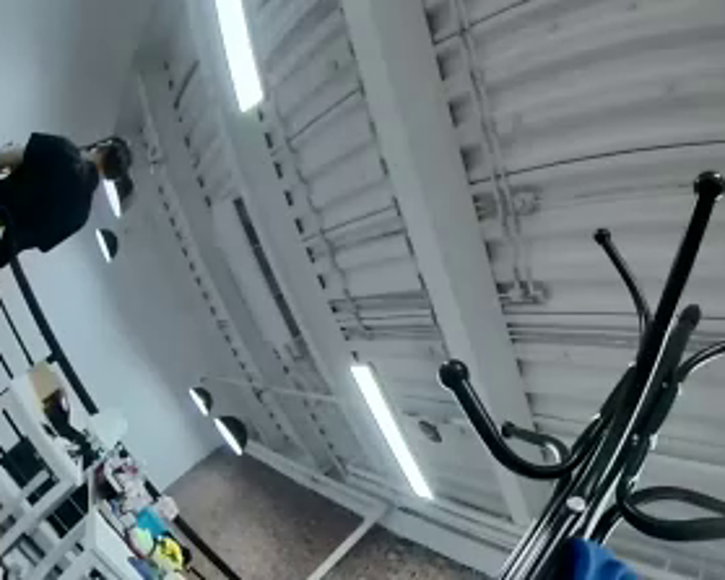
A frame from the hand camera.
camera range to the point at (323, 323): 3.89 meters
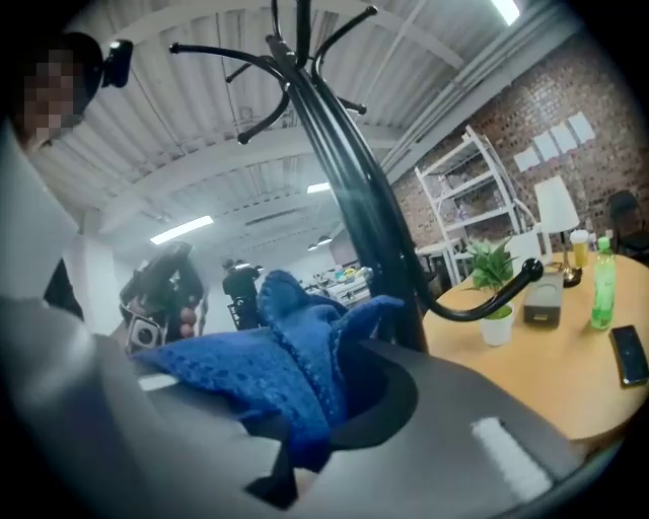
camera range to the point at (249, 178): 2.46 meters
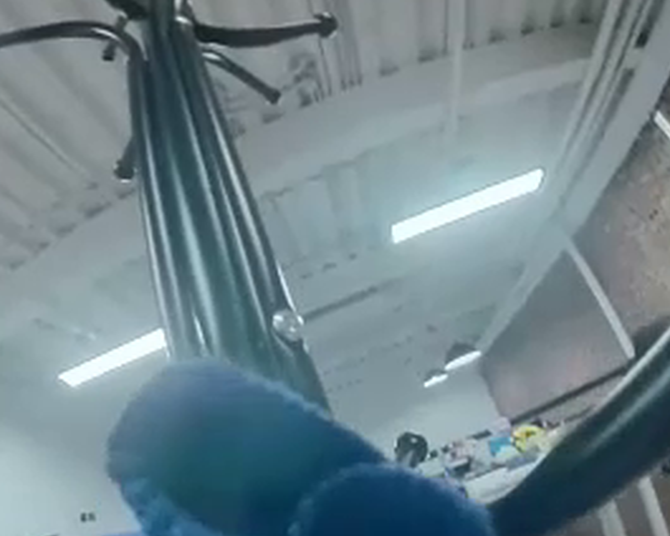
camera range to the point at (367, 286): 3.90 meters
